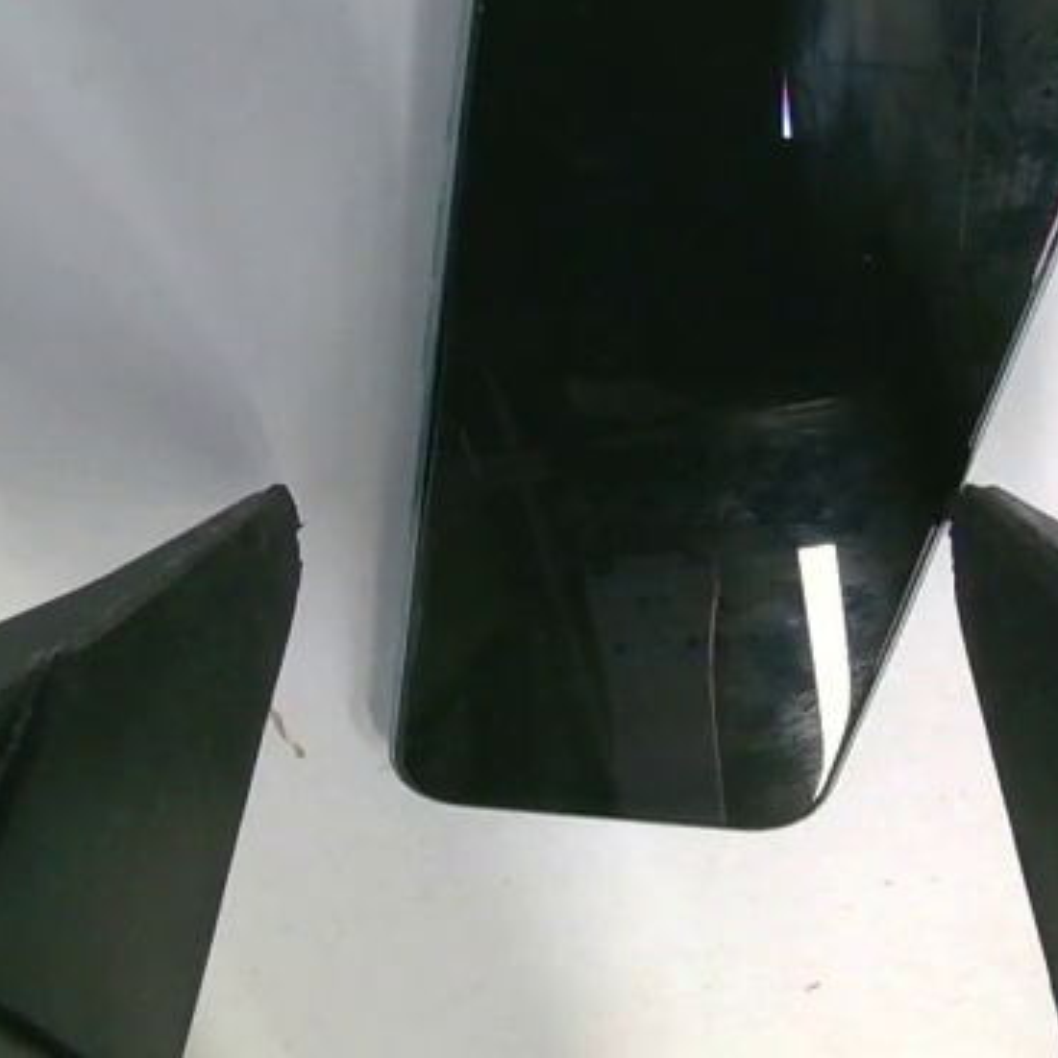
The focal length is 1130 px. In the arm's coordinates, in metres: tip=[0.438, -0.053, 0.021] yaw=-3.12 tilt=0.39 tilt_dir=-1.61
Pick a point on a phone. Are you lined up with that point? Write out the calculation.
Phone: pixel (788, 108)
Going straight down, the gripper lands at: (627, 507)
Gap right in the image ≈ 0.018 m
Gap up in the image ≈ 0.054 m
Image right, in the arm's axes = (cos(yaw), sin(yaw)) = (cos(-3.12), sin(-3.12)) = (-1.000, -0.022)
Image up, in the arm's axes = (-sin(yaw), cos(yaw)) = (0.022, -1.000)
Move = gap right · image right + gap up · image up = 0.018 · (-1.000, -0.022) + 0.054 · (0.022, -1.000) = (-0.017, -0.054) m
Target = tip + move = (0.438, -0.053) + (-0.017, -0.054) = (0.421, -0.107) m
Length of the move = √((-0.017)² + (-0.054)²) = 0.057 m
Lined up (within 0.02 m)? 0.057 ≥ 0.02, so no
